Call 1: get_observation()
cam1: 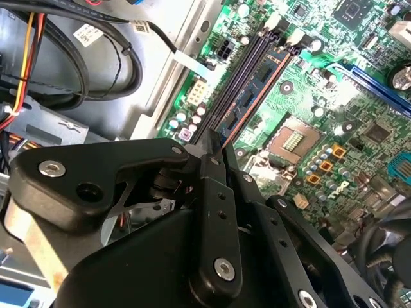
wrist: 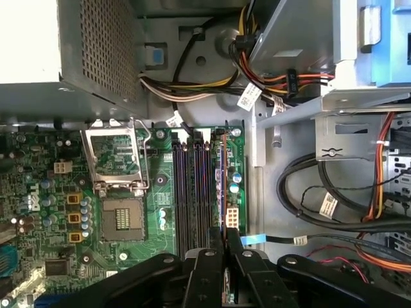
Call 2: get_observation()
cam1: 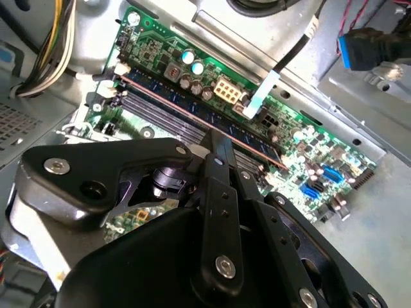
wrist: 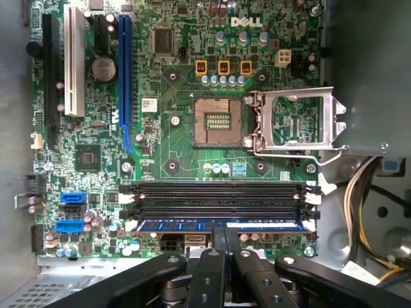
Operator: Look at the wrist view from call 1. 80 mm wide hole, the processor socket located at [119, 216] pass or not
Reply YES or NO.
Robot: YES.
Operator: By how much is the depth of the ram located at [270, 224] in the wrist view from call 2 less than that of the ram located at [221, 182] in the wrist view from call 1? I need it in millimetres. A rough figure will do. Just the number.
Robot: 32
